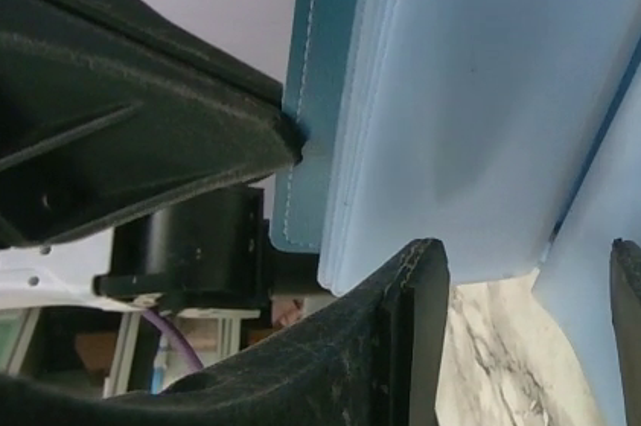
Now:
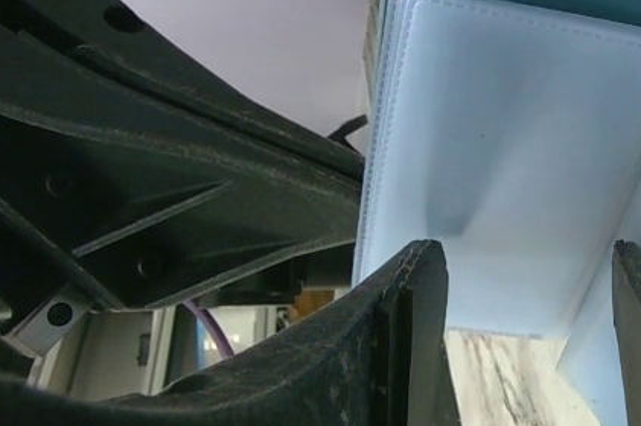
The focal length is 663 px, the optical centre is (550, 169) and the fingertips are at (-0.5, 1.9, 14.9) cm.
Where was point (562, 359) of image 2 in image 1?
[535, 287]
